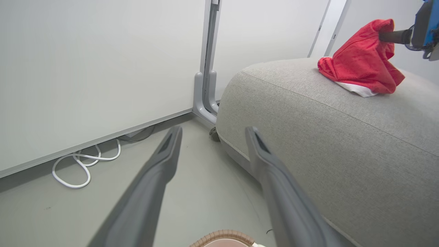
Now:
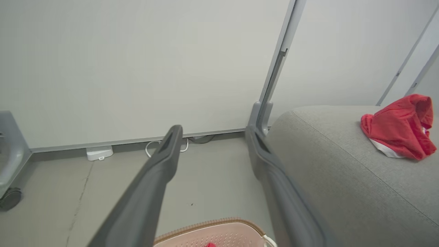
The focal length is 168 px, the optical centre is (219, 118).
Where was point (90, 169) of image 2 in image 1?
out of view
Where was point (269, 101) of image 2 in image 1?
[212, 71]
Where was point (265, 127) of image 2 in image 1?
[213, 101]
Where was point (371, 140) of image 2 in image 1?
[340, 83]
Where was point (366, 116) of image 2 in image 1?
[324, 59]
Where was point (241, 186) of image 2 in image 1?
[203, 178]
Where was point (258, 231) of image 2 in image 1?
[244, 242]
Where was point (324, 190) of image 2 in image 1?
[304, 156]
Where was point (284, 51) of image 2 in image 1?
[216, 4]
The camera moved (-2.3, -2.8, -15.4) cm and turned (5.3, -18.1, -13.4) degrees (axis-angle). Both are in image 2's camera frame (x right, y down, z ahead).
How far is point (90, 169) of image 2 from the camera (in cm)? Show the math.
In image 1: out of view, so can't triangulate
Depth ≈ 62.7 cm
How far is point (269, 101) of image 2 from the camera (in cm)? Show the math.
In image 1: (212, 71)
Lens distortion: small
With the camera's turn undone = (212, 71) rotated by (-5.3, 18.1, 13.4) degrees = (275, 92)
Parallax in y = 92 - 101 = -9 px, too small to triangulate
Depth ≈ 87.0 cm
